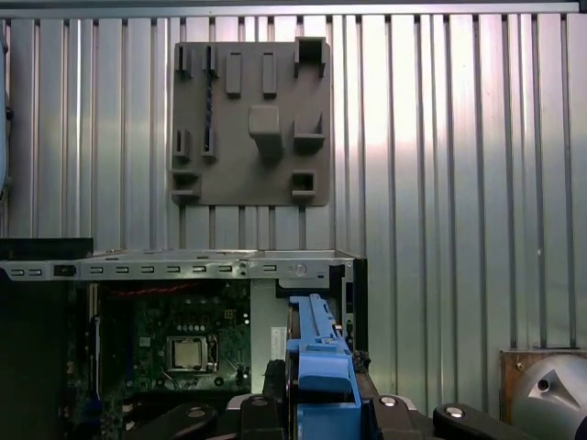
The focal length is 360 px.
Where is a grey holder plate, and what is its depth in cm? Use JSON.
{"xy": [239, 155], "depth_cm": 47.3}
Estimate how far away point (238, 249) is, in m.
0.46
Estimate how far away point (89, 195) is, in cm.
48.0
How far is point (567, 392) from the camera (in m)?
0.42
